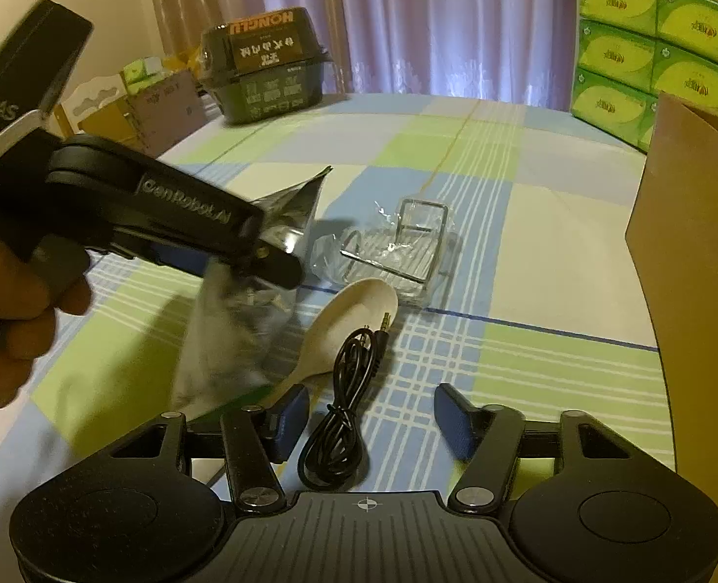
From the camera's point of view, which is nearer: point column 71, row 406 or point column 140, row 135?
Point column 71, row 406.

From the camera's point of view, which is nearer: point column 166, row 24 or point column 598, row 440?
Point column 598, row 440.

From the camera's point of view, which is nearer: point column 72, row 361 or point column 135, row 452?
Point column 135, row 452.

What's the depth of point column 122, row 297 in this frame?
26.3 cm.

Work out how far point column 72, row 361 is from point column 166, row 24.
188.6 cm.

